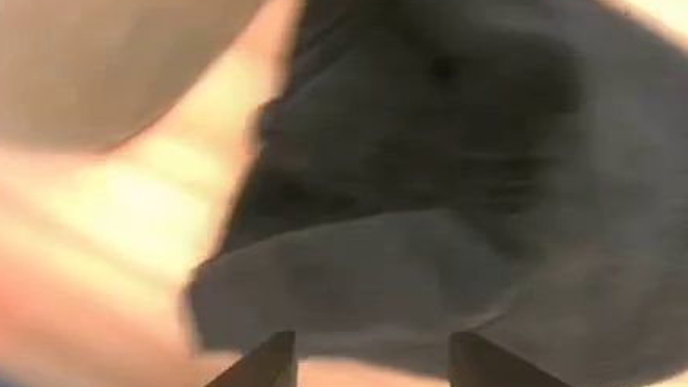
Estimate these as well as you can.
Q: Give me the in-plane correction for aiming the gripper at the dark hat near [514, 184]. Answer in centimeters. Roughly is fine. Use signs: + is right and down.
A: [+6, -2]
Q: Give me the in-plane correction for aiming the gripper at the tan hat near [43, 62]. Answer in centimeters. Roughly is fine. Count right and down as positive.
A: [-10, -6]
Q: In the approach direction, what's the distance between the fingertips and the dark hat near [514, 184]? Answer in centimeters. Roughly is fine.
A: 10
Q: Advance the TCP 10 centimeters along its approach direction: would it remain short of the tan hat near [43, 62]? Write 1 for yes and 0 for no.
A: 0
